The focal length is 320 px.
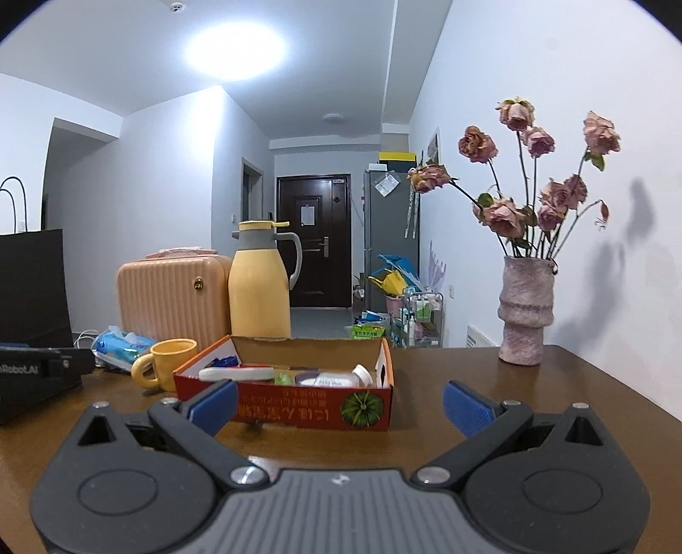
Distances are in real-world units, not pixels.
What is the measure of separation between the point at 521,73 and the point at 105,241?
3838mm

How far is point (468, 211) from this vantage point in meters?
1.590

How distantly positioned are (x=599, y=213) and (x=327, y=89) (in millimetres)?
3178

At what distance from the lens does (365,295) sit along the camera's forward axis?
10.871 ft

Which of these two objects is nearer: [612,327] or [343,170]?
[612,327]

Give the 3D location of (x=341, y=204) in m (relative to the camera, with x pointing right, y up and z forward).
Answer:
(-0.014, 1.554, 4.594)

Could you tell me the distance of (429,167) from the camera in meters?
0.508

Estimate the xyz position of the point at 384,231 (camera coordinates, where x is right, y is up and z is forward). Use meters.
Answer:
(0.420, 0.766, 3.091)

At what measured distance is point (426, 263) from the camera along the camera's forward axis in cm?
272.6

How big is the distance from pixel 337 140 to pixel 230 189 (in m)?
2.035

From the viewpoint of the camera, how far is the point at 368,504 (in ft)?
0.157

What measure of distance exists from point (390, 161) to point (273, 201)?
7.172 feet

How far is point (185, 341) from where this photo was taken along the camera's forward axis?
57.9 centimetres

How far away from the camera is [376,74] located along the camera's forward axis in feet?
8.106

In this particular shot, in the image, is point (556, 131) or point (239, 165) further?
point (239, 165)

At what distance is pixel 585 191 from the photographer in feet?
1.533

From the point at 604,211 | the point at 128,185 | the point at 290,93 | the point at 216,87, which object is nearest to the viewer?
the point at 604,211
